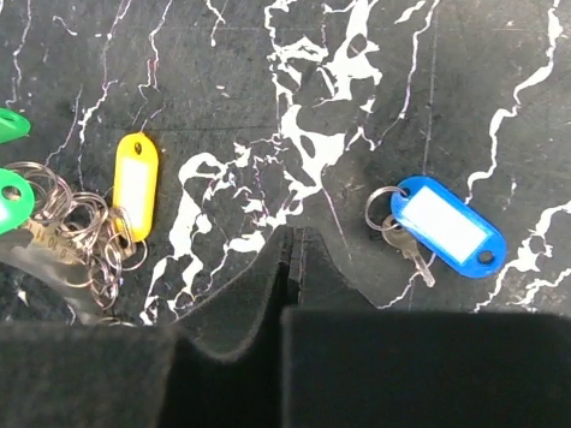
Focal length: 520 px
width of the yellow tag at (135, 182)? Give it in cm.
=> 1.9 centimetres.
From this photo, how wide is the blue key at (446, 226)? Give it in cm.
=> 2.1 centimetres.
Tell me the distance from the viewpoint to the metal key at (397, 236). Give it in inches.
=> 8.1 inches.
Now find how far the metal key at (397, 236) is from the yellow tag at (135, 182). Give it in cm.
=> 11.3 centimetres.
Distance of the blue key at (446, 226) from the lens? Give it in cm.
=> 19.3 centimetres.
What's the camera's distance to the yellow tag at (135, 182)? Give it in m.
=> 0.222 metres.
